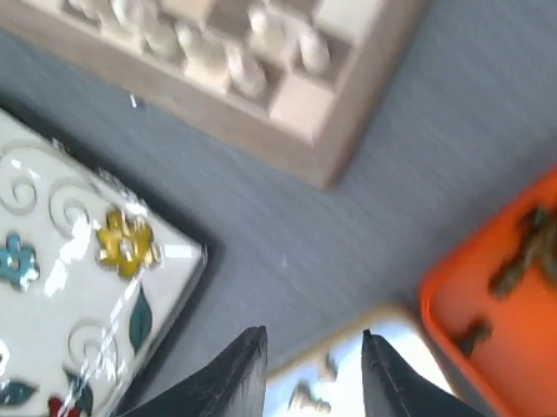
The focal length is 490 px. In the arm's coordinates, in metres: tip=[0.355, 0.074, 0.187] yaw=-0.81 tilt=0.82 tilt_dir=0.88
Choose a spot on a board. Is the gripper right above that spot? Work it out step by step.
Board: pixel (171, 41)
Where the gripper would land: (351, 292)
Gap right in the image ≈ -0.111 m
Gap up in the image ≈ 0.155 m
Image right, in the arm's axes = (cos(yaw), sin(yaw)) = (cos(-0.81), sin(-0.81)) = (0.689, -0.724)
Image up, in the arm's axes = (-sin(yaw), cos(yaw)) = (0.724, 0.689)
Move = gap right × image right + gap up × image up = -0.111 × (0.689, -0.724) + 0.155 × (0.724, 0.689) = (0.036, 0.187) m
Target = tip + move = (0.355, 0.074) + (0.036, 0.187) = (0.391, 0.261) m
Distance to move = √(0.036² + 0.187²) = 0.190 m
Lined up (within 0.02 m)? 0.190 ≥ 0.02, so no
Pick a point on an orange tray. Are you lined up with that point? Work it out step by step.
Orange tray: pixel (553, 360)
Where the gripper would land: (351, 292)
Gap right in the image ≈ 0.128 m
Gap up in the image ≈ -0.041 m
Image right, in the arm's axes = (cos(yaw), sin(yaw)) = (cos(-0.81), sin(-0.81)) = (0.689, -0.724)
Image up, in the arm's axes = (-sin(yaw), cos(yaw)) = (0.724, 0.689)
Move = gap right × image right + gap up × image up = 0.128 × (0.689, -0.724) + (-0.041) × (0.724, 0.689) = (0.059, -0.121) m
Target = tip + move = (0.355, 0.074) + (0.059, -0.121) = (0.414, -0.047) m
Distance to move = √(0.059² + (-0.121)²) = 0.135 m
Lined up (within 0.02 m)? 0.135 ≥ 0.02, so no
